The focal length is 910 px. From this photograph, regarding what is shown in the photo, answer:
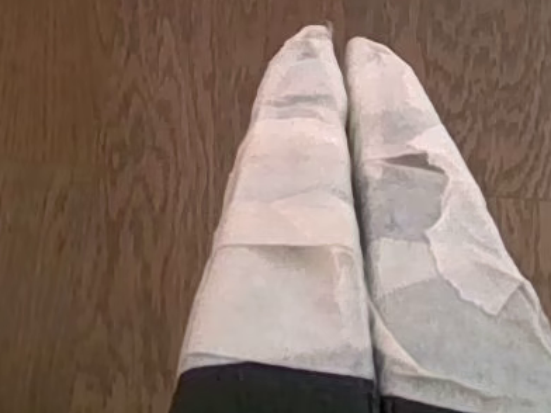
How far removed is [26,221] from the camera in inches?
27.68

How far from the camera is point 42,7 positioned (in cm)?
73.6

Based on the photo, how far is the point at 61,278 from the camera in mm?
696

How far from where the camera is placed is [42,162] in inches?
28.04

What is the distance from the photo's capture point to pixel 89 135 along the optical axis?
718 mm

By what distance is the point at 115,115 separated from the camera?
2.367 feet

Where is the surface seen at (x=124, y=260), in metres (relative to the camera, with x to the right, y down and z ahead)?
(-0.117, 0.040, 0.701)

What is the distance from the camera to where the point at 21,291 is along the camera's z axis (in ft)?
2.27

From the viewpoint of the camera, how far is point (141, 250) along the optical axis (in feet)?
2.31

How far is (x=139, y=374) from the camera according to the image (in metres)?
0.69
